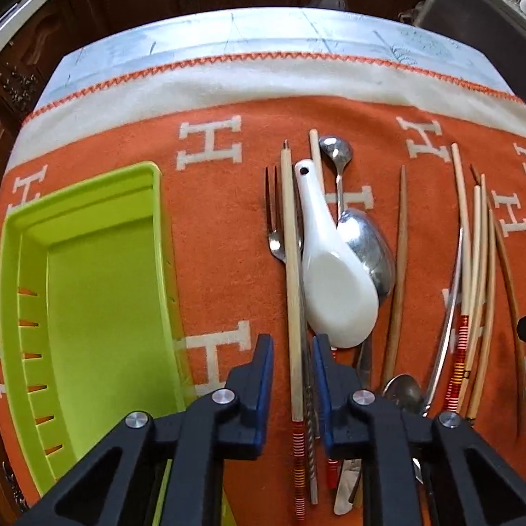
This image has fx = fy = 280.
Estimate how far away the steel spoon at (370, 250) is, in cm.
17.7
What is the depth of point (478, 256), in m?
0.179
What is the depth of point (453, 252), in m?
0.182
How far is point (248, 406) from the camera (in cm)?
7.6
